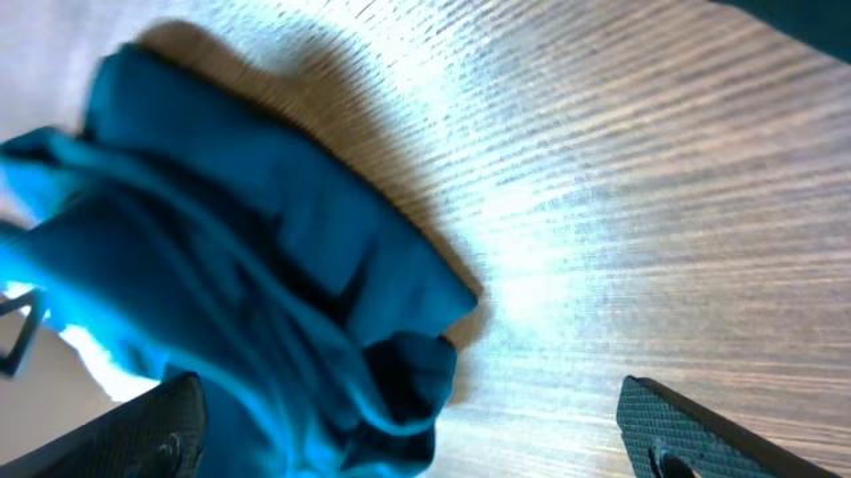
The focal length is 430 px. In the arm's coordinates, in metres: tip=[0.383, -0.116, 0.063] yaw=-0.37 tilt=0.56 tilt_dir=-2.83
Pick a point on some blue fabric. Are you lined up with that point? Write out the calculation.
Blue fabric: pixel (241, 270)
Spot straight below the gripper: (519, 207)
Gap right in the picture ≈ -0.097 m
Gap up in the picture ≈ -0.040 m
Picture right, in the arm's axes = (cos(yaw), sin(yaw)) = (cos(-0.37), sin(-0.37)) = (0.932, -0.362)
Picture up, in the arm's axes = (-sin(yaw), cos(yaw)) = (0.362, 0.932)
Move = gap right × picture right + gap up × picture up = -0.097 × (0.932, -0.362) + (-0.040) × (0.362, 0.932) = (-0.105, -0.002) m
New position = tip + move = (0.383, -0.116) + (-0.105, -0.002) = (0.278, -0.118) m
Length of the move = √((-0.105)² + (-0.002)²) = 0.105 m
Lined up (within 0.02 m)? 0.105 ≥ 0.02, so no
